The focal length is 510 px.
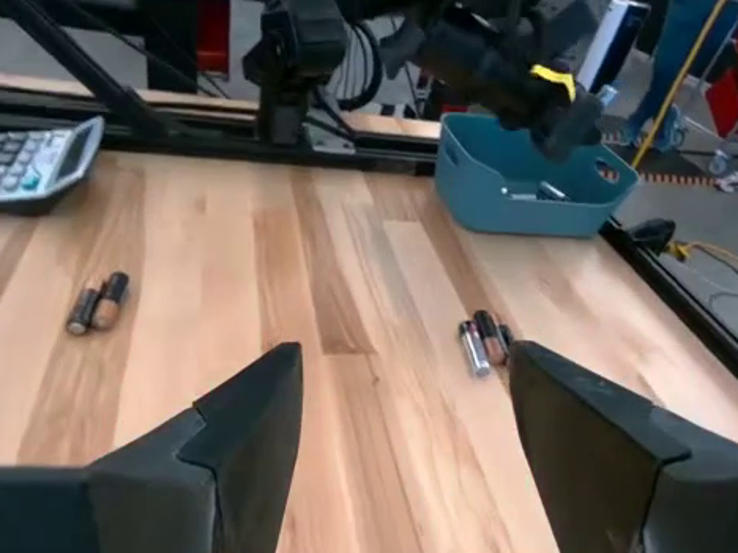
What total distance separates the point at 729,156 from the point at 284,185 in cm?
398.5

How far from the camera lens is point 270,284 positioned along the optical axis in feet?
1.357

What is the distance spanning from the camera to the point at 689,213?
2893 millimetres

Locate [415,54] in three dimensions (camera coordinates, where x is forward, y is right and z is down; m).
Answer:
(0.406, 0.037, -0.177)

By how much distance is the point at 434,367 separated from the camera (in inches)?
14.89

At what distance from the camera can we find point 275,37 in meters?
0.494

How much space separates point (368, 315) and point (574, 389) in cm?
33.1

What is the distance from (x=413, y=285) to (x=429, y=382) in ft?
0.355

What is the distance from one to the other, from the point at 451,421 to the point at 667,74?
11.919ft

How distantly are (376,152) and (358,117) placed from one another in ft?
0.501

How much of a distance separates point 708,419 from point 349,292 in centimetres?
29.7

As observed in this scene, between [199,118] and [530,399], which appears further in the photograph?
[199,118]

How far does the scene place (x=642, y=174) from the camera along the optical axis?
3234 mm

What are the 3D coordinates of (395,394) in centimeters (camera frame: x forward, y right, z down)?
(35.2, 1.8, 8.2)

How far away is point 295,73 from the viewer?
0.515 m

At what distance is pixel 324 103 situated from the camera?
2.153ft

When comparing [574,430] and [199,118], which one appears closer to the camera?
[574,430]

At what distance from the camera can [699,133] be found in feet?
11.995

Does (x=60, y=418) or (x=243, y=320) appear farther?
(x=243, y=320)

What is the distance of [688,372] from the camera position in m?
0.435

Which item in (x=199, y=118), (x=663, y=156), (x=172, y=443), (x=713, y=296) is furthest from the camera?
(x=663, y=156)

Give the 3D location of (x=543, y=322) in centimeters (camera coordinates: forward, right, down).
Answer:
(44.9, 15.2, 4.0)

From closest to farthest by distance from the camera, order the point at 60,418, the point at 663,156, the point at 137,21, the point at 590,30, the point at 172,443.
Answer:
1. the point at 172,443
2. the point at 60,418
3. the point at 590,30
4. the point at 137,21
5. the point at 663,156
